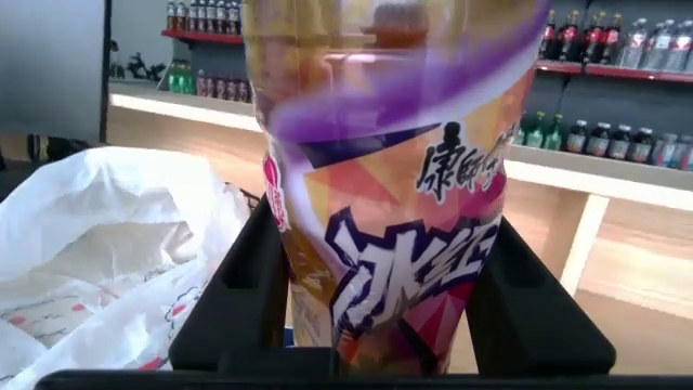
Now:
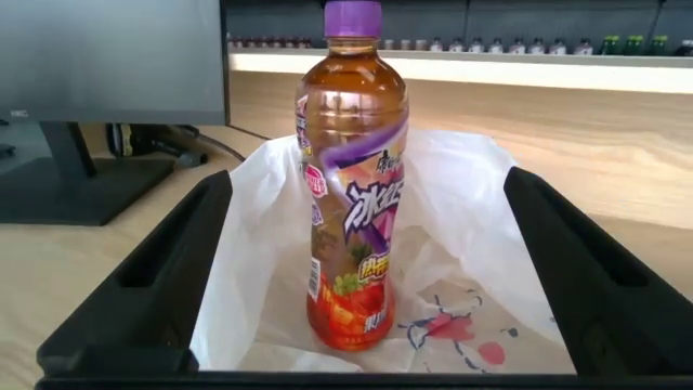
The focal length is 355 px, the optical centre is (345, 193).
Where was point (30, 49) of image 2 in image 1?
out of view
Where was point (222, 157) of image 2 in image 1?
hidden
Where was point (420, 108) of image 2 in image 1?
[257, 147]
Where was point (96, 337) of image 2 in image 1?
on the gripper
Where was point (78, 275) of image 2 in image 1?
out of view
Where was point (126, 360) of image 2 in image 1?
on the gripper
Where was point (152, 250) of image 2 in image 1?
on the gripper
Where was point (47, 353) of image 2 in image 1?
on the gripper
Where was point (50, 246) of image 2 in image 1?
out of view
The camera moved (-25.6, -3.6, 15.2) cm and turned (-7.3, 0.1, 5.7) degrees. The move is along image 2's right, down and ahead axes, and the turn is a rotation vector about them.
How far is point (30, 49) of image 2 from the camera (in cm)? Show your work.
Match in image 1: out of view, so can't triangulate
Depth ≈ 40.4 cm
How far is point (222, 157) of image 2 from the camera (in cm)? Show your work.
Match in image 1: hidden, so can't triangulate
Depth ≈ 56.6 cm
